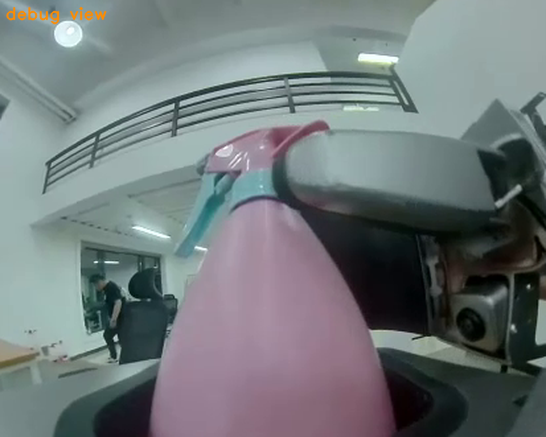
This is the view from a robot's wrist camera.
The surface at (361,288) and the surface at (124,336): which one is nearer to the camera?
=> The surface at (361,288).
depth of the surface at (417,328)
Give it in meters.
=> 0.086 metres.
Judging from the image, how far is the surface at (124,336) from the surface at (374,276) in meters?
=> 1.438 metres.
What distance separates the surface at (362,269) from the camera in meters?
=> 0.105 metres.
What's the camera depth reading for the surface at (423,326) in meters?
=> 0.084 metres.
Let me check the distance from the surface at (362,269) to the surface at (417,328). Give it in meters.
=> 0.047 metres.
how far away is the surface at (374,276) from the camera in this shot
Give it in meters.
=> 0.102 metres.
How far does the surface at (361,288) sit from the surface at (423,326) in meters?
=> 0.042 metres.
